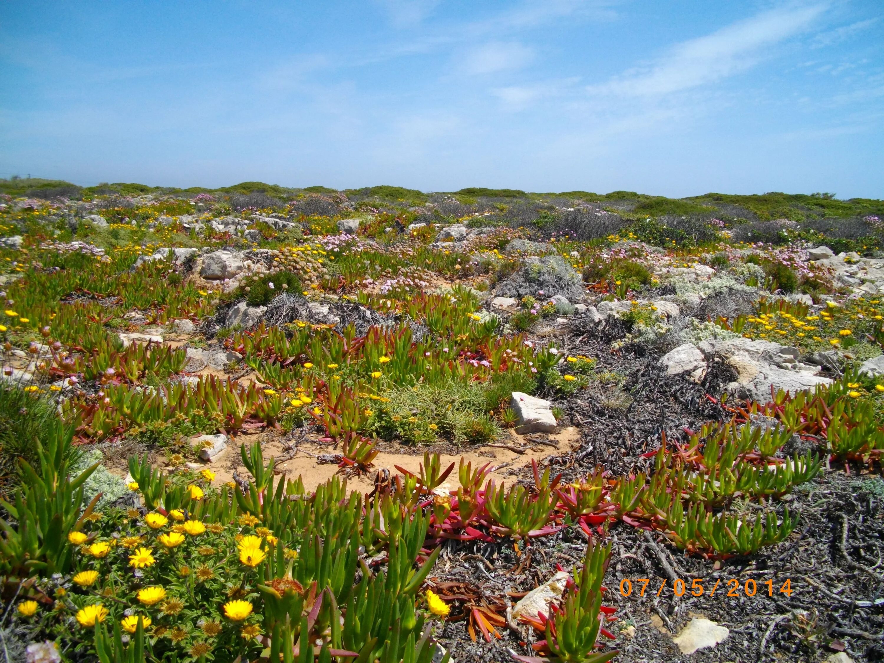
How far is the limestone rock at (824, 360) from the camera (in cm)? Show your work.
Edge pixels: (805, 357), (839, 365)
True size ≈ 36.7 cm
Apparent size = √((839 - 805)² + (365 - 357)²) = 35 px
Focal length ≈ 510 px
Depth = focal length · true size / apparent size = 510 · 36.7 / 35 = 534.8 cm
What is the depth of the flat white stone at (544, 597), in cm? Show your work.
Edge pixels: (515, 617), (568, 573)
True size ≈ 32.2 cm
Apparent size = √((568 - 515)² + (617 - 573)²) = 69 px
Depth = focal length · true size / apparent size = 510 · 32.2 / 69 = 238.0 cm
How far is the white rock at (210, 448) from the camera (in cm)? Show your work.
Edge pixels: (189, 444), (226, 444)
True size ≈ 26.8 cm
Apparent size = 226 - 189 = 37 px
Depth = focal length · true size / apparent size = 510 · 26.8 / 37 = 369.4 cm
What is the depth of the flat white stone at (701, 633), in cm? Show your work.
Edge pixels: (680, 650), (716, 623)
True size ≈ 19.7 cm
Apparent size = √((716 - 680)² + (650 - 623)²) = 45 px
Depth = focal length · true size / apparent size = 510 · 19.7 / 45 = 223.3 cm
